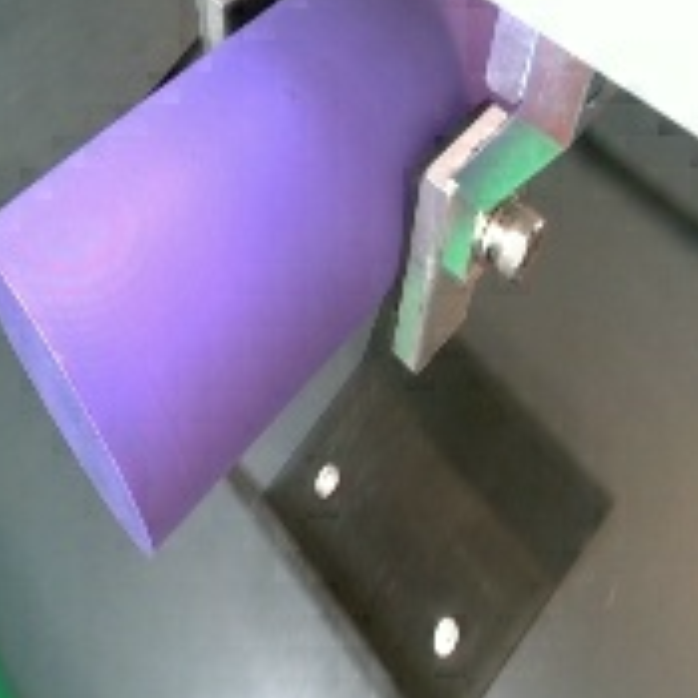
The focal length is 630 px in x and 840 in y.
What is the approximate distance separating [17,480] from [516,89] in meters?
0.327

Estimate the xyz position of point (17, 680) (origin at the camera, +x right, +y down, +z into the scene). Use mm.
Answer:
(-171, 128, 305)

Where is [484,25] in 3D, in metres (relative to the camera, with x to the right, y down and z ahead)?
(0.029, -0.053, 0.139)

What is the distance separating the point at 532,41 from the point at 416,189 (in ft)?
0.111

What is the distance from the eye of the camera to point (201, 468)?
0.354 ft

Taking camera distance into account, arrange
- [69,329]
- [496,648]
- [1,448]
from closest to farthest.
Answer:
1. [69,329]
2. [496,648]
3. [1,448]

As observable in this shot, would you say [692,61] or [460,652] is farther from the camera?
[460,652]

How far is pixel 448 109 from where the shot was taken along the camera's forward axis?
0.133 m

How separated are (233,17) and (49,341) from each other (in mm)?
80

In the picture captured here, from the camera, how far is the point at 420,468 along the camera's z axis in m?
0.301

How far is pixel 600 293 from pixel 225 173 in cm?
26.0

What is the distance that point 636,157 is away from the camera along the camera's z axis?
12.91 inches

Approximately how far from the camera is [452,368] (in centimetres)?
28.8

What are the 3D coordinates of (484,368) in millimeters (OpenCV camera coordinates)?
(59, 7, 280)

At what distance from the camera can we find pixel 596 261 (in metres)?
0.328

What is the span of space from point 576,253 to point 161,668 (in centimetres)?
26.1

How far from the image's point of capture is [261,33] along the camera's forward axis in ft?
0.415

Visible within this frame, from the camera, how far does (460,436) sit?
0.960ft

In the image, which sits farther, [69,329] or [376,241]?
[376,241]

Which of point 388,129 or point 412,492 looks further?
point 412,492

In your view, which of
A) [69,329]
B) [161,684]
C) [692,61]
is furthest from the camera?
[161,684]

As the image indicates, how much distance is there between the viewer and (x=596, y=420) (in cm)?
30.3

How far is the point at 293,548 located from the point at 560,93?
18.0 centimetres
